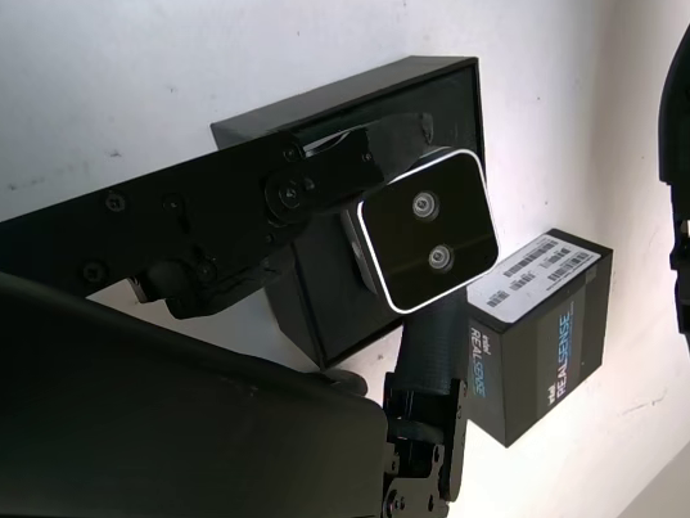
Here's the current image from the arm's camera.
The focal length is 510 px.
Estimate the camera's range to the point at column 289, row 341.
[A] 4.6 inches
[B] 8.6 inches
B

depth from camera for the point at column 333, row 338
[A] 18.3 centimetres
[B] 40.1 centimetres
A

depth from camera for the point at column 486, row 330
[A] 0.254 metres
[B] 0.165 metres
A

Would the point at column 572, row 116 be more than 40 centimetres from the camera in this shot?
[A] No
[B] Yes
A

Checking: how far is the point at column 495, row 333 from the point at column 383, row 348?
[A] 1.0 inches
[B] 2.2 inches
B

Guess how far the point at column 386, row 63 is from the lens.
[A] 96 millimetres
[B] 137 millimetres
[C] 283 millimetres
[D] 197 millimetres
D

